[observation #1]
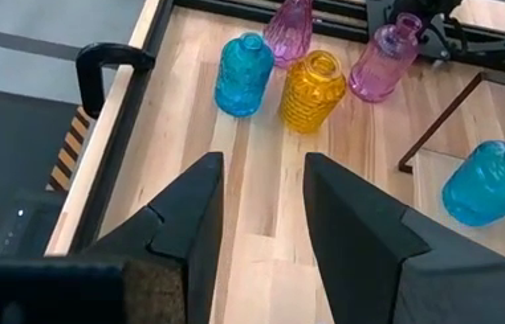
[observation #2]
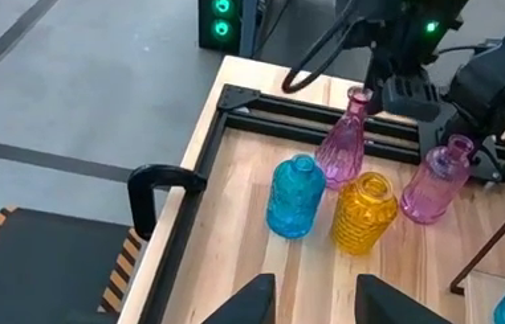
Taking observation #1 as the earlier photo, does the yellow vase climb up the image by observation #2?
no
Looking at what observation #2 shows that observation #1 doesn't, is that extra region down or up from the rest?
up
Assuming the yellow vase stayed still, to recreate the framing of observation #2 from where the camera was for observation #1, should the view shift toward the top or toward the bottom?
toward the top
